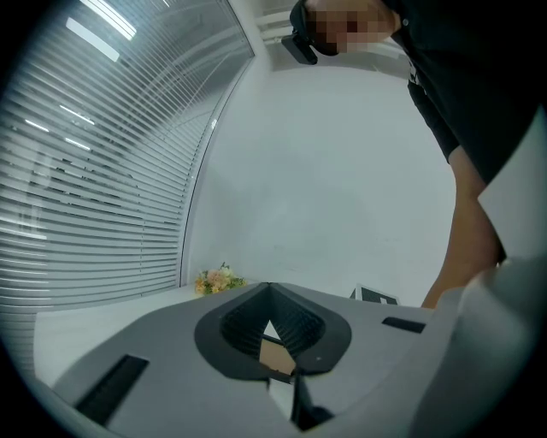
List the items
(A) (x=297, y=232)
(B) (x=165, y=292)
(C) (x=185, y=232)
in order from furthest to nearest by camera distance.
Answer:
1. (A) (x=297, y=232)
2. (C) (x=185, y=232)
3. (B) (x=165, y=292)

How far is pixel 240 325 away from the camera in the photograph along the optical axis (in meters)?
0.07

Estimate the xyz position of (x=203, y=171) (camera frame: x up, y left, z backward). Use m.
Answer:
(0.225, 0.327, -0.546)

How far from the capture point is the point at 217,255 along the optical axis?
2.126 feet

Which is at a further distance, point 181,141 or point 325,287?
point 325,287

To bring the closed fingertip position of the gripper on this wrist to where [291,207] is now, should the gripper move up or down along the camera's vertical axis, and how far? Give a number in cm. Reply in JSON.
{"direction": "up", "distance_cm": 11.3}

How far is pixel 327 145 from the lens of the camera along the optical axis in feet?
2.16

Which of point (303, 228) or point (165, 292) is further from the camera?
point (303, 228)

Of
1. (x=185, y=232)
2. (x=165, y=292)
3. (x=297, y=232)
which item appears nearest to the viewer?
(x=165, y=292)

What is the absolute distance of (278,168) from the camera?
2.304 ft

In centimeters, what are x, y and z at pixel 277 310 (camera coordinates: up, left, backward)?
(-7.3, -0.3, -9.1)

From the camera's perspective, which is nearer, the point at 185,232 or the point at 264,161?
the point at 185,232

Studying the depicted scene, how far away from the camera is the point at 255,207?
2.279 feet

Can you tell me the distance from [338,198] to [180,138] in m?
0.76

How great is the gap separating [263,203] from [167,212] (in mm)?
453

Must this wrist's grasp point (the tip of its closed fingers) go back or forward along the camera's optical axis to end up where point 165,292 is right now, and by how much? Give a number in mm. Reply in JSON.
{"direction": "forward", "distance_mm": 246}

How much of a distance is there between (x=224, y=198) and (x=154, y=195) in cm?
38.8

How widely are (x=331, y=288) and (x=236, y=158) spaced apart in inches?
35.52

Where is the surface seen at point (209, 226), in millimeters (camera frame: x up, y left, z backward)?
(-37, 328, -628)

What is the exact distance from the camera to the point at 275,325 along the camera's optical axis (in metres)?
0.09

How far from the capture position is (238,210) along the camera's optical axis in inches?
27.90

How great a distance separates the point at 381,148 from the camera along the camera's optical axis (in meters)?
0.58

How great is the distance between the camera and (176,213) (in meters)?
0.45

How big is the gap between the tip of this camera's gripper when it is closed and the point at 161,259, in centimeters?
50.5

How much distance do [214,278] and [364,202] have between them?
0.77 meters

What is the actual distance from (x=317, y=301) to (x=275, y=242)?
0.57 meters

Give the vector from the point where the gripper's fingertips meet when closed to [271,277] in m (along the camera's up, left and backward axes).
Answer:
(-0.240, 0.017, -0.503)
